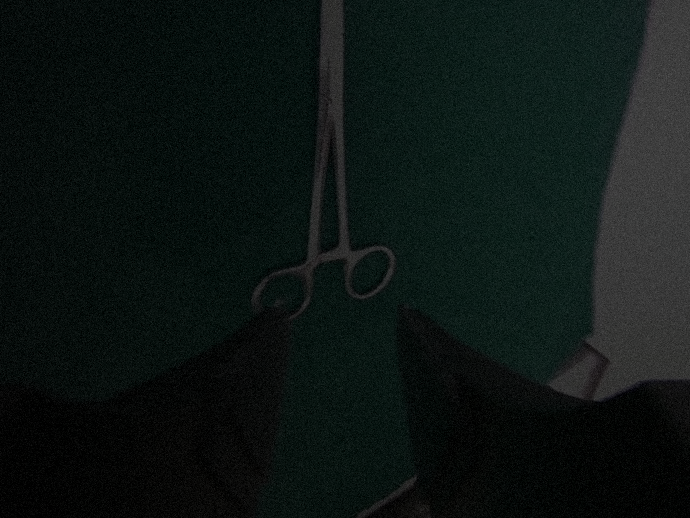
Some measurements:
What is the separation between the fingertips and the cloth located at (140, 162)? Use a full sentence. The cloth located at (140, 162) sits 8.1 centimetres from the gripper's fingertips.
